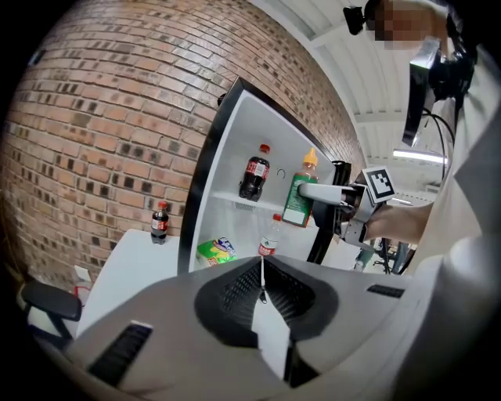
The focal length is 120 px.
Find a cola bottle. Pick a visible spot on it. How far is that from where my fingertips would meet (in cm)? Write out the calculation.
Where the fingertips would meet: at (266, 254), depth: about 11.0 cm
Cola bottle: at (254, 173), depth: about 30.2 cm
Ahead = object depth - fingertip depth = 30.2 - 11.0 = 19.2 cm
Right of the fingertips: about -1.6 cm
Down from the fingertips: about -12.1 cm
Distance = sqrt(ahead^2 + right^2 + down^2) = sqrt(19.2^2 + (-1.6)^2 + (-12.1)^2) = 22.8 cm
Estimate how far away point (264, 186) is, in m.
0.43
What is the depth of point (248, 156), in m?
0.37
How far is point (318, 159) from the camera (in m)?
0.35
